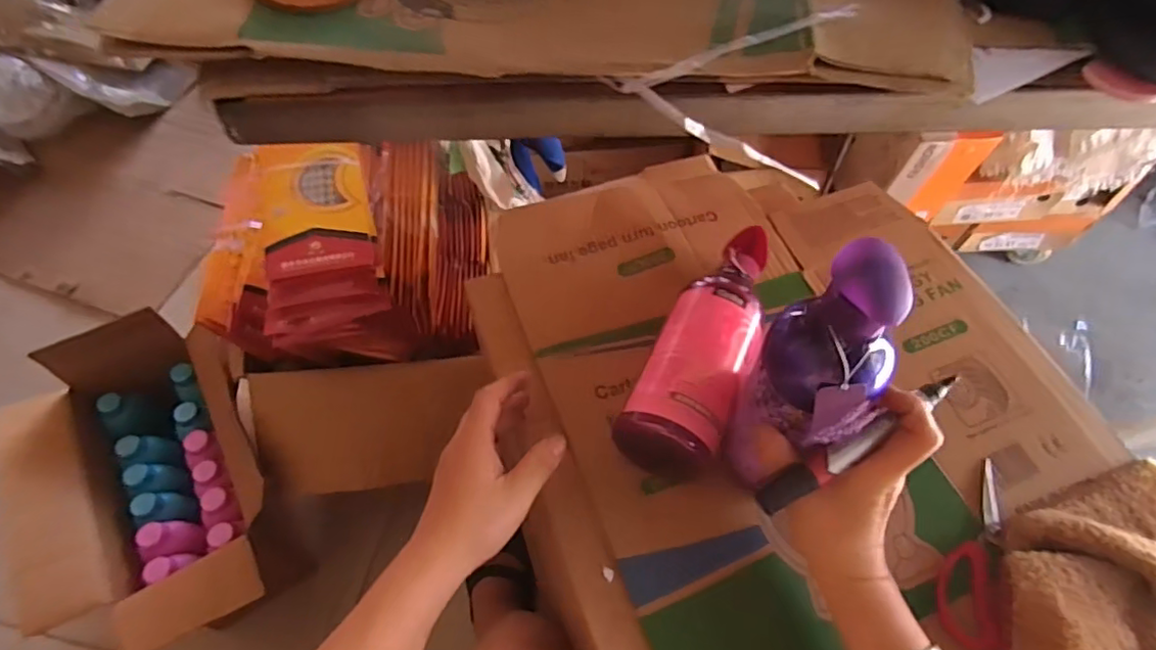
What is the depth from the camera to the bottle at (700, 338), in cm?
49.3
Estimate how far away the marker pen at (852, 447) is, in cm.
37.3
